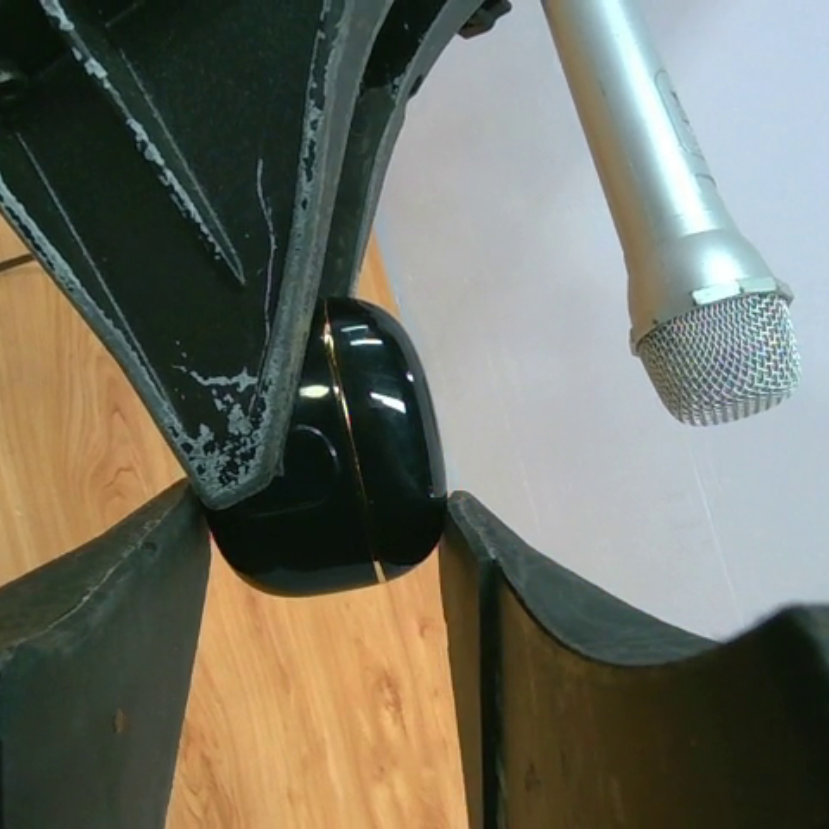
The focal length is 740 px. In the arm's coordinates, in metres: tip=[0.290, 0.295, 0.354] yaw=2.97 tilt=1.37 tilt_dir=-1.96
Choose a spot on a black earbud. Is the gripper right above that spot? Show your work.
Black earbud: at (330, 534)
Where the gripper would land: (322, 499)
Error right in the picture ≈ -0.010 m
Error up in the picture ≈ -0.011 m
Picture right, in the arm's axes = (cos(yaw), sin(yaw)) = (cos(2.97), sin(2.97)) = (-0.985, 0.171)
Picture up, in the arm's axes = (-sin(yaw), cos(yaw)) = (-0.171, -0.985)
Move = error right × picture right + error up × picture up = -0.010 × (-0.985, 0.171) + (-0.011) × (-0.171, -0.985) = (0.012, 0.009) m
Goal = tip + move = (0.290, 0.295) + (0.012, 0.009) = (0.302, 0.304) m
Length of the move = √(0.012² + 0.009²) = 0.015 m
Lined up (within 0.02 m)? 0.015 < 0.02, so yes
